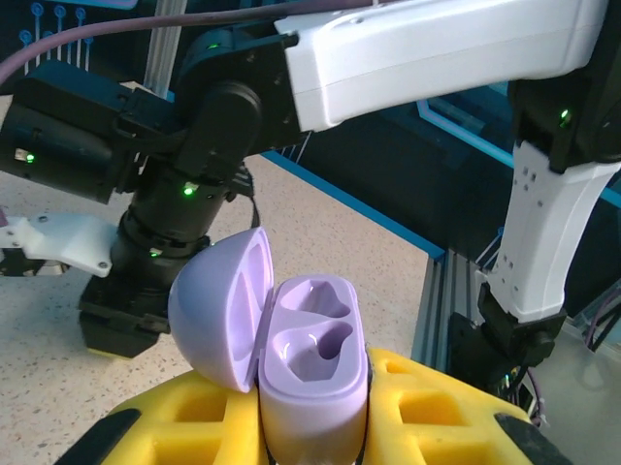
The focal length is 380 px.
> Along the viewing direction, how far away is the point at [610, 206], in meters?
0.645 meters
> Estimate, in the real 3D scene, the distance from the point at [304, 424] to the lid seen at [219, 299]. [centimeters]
2.5 centimeters
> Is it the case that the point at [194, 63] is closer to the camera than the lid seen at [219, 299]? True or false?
false
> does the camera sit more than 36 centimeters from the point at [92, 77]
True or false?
false
